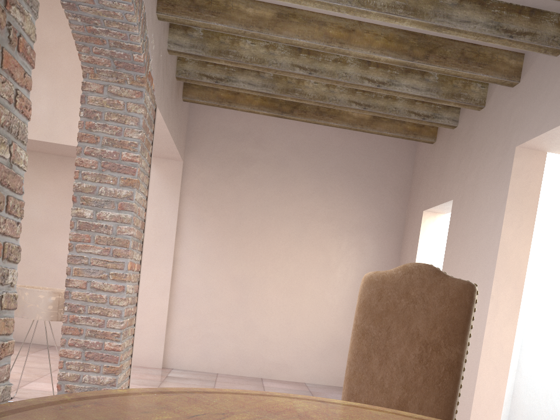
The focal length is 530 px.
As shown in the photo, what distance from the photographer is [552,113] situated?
3.48 m

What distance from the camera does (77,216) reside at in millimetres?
3594

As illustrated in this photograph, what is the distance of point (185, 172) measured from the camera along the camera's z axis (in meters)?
6.03

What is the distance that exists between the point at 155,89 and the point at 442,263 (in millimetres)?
5800

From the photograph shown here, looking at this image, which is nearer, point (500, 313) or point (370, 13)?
point (370, 13)

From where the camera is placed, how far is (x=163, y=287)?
577 centimetres

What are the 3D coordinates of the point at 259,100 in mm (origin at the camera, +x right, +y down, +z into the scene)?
(-190, -1008, 5523)

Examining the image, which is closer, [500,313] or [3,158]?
[3,158]

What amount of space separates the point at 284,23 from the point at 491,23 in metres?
1.32

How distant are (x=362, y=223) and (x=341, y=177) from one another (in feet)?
1.82

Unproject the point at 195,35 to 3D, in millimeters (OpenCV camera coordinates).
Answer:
(-622, -1252, 4437)

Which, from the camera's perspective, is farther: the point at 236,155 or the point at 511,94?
the point at 236,155

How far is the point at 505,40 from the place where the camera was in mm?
3506

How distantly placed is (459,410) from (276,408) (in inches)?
117

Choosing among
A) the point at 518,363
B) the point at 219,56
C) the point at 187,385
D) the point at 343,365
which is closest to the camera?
the point at 219,56

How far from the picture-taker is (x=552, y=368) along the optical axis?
7.36 m

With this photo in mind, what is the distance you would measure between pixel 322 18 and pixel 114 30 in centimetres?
137

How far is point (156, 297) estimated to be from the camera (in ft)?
18.9

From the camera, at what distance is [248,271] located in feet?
19.5

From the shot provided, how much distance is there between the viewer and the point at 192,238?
5.94m

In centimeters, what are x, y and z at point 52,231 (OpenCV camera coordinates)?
(-269, 27, 650)

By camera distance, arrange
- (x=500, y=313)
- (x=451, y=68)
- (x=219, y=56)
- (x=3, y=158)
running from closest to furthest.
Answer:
(x=3, y=158) → (x=500, y=313) → (x=451, y=68) → (x=219, y=56)

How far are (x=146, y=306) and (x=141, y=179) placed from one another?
235 cm
